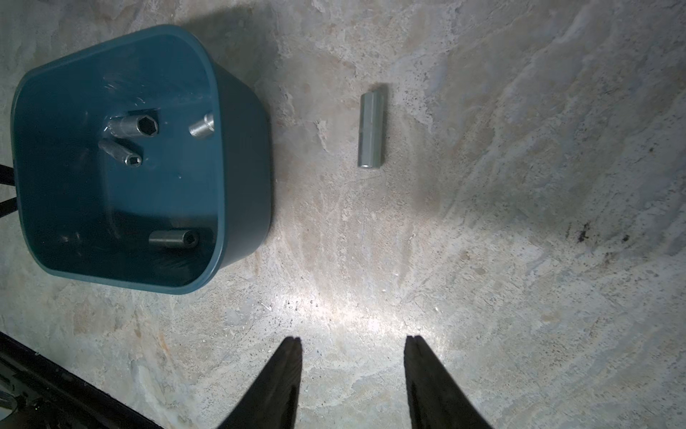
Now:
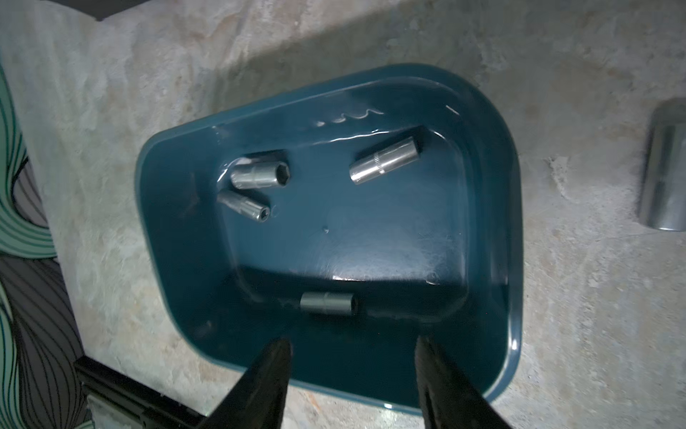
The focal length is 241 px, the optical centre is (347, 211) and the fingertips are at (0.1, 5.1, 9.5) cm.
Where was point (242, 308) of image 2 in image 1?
[108, 244]
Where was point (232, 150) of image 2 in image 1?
[115, 105]
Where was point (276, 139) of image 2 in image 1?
[145, 98]
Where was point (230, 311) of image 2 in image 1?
[97, 245]
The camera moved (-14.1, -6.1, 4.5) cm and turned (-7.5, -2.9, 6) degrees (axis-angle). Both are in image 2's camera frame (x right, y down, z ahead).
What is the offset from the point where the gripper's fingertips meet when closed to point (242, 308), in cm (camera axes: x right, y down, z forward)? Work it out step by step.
In image 1: (108, 244)
Lens distortion: small
Corrected for the turn = (108, 244) rotated by (7.5, 2.9, -6) degrees = (137, 234)
Parallax in x = 137 − 242 = -105 px
Pixels from centre = 137 − 347 = -210 px
Depth = (focal length × move right − pixels from centre × move ahead) / parallax = (241 × (-14.1) − (-210) × 4.5) / (-105) = (-3398.1 − (-945)) / (-105) = -2453.1 / (-105) = 23.4 cm
Right of the camera ≈ -10.2 cm
Down from the camera ≈ 8.8 cm
Offset = (right, down, depth) − fingertips = (-10.2, 8.8, 23.4) − (0.1, 5.1, 9.5) = (-10.3, 3.7, 13.9) cm
Would closing now pinch that exact spot? no
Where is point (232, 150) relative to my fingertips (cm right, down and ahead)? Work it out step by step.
In image 1: (115, 105)
Lens distortion: small
Corrected for the turn = (115, 105) rotated by (7.5, 2.9, -6) degrees = (113, 97)
Parallax in x = 113 − 232 = -119 px
Pixels from centre = 113 − 347 = -234 px
Depth = (focal length × move right − pixels from centre × move ahead) / parallax = (241 × (-14.1) − (-234) × 4.5) / (-119) = (-3398.1 − (-1053)) / (-119) = -2345.1 / (-119) = 19.7 cm
Right of the camera ≈ -9.5 cm
Down from the camera ≈ -4.7 cm
Offset = (right, down, depth) − fingertips = (-9.5, -4.7, 19.7) − (0.1, 5.1, 9.5) = (-9.6, -9.8, 10.2) cm
Would closing now pinch that exact spot? no
